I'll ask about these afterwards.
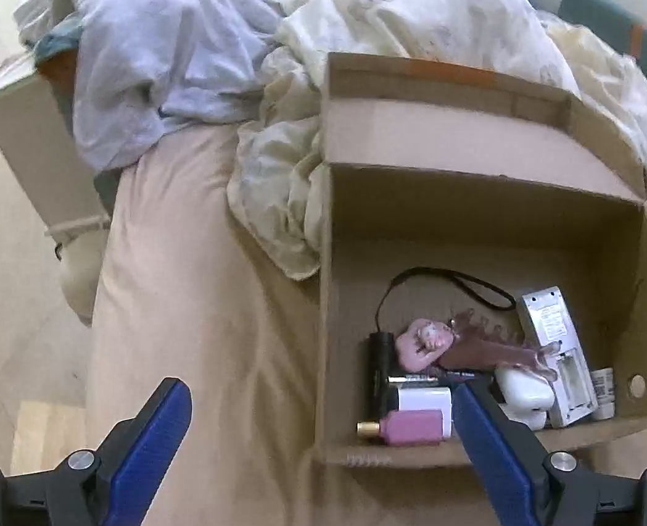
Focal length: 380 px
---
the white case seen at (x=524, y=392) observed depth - 0.245 m
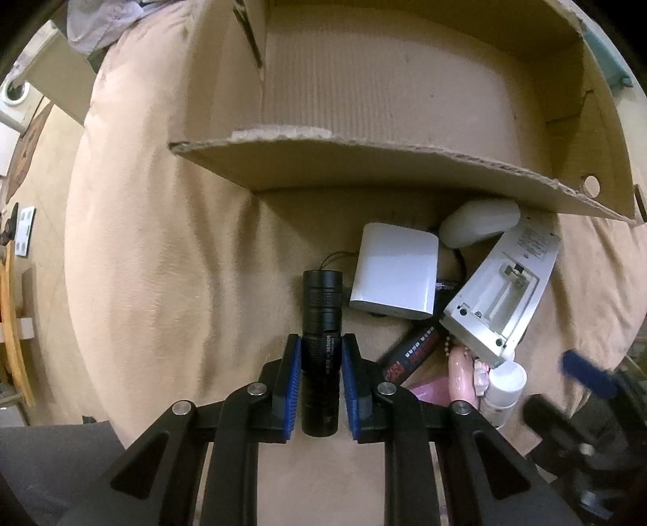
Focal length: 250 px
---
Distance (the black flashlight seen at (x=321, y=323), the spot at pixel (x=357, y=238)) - 0.050 m
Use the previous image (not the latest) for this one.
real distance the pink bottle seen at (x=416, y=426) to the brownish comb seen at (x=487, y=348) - 0.092 m
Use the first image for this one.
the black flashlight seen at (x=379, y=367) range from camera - 0.277 m
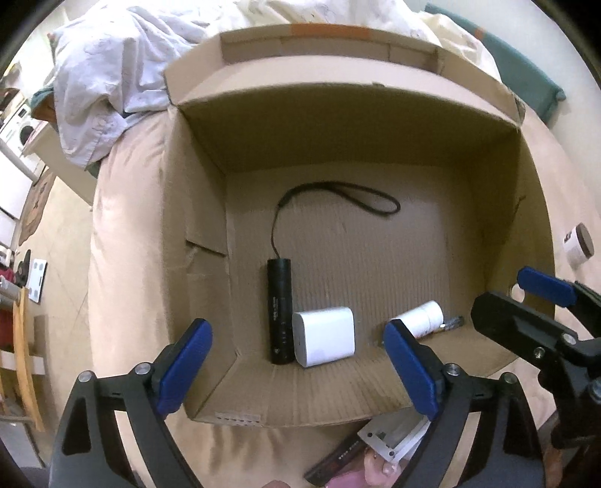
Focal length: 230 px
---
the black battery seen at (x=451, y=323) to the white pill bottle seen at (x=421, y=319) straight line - 0.051 m
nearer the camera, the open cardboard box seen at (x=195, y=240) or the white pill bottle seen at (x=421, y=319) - the open cardboard box
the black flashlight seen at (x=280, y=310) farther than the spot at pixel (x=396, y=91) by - 0.070 m
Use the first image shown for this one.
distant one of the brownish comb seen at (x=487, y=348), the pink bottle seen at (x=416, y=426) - the brownish comb
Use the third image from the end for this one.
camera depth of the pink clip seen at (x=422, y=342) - 0.282 m
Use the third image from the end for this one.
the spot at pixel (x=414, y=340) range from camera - 0.284 m
